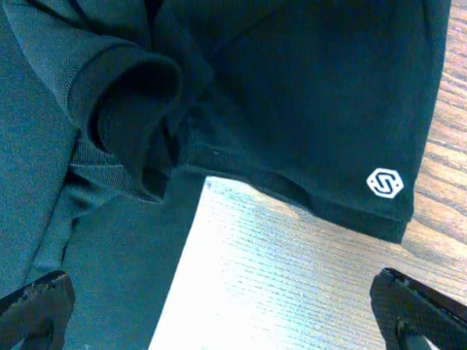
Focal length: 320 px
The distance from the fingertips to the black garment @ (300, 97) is 118 millimeters.
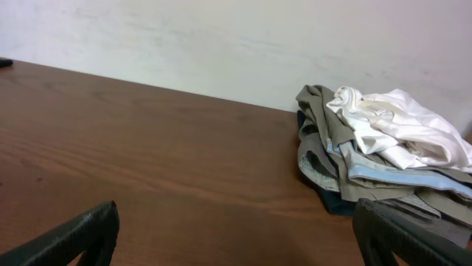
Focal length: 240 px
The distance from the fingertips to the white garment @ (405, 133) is 329 millimeters.
